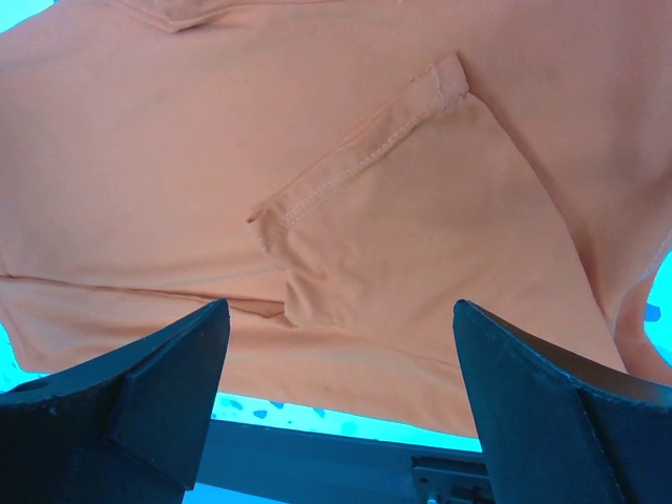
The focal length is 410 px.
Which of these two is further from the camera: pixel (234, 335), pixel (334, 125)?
pixel (234, 335)
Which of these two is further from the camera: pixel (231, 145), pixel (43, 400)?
pixel (231, 145)
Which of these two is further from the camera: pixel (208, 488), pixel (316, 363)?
pixel (208, 488)
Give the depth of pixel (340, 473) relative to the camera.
37.7 cm
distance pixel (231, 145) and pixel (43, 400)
20.5 cm
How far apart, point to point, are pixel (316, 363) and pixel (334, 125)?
18.0 cm
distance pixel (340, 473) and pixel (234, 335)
16.6 cm
